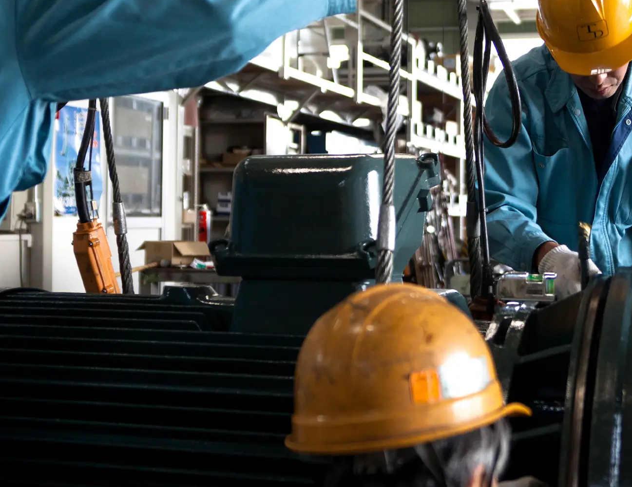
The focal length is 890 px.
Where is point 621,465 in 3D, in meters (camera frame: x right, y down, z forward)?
(0.35, 0.26, 1.03)

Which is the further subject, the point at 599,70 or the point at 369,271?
the point at 599,70

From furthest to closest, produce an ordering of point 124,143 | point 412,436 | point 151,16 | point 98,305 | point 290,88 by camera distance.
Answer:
point 290,88
point 124,143
point 98,305
point 151,16
point 412,436

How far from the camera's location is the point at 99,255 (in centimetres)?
257

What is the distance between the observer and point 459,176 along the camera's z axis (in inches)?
386

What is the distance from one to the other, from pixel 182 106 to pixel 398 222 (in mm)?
4940

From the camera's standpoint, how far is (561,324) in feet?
4.43

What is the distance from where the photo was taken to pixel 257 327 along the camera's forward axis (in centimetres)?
165

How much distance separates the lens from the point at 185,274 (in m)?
5.06

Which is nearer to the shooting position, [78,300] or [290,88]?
[78,300]

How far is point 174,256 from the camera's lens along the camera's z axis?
5.24m

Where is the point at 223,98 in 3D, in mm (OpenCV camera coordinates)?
(-783, -1230, 7474)

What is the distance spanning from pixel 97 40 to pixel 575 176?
5.26ft

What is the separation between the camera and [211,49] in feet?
4.05

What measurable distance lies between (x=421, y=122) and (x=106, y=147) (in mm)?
6227

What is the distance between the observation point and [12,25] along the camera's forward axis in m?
1.20

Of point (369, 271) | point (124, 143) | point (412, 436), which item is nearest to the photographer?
point (412, 436)

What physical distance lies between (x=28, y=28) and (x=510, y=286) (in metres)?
1.03

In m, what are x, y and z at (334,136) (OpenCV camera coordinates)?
(0.18, -1.05, 8.65)

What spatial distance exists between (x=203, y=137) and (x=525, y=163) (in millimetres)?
5526

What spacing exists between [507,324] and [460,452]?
1.87ft

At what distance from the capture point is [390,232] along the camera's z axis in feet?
3.97
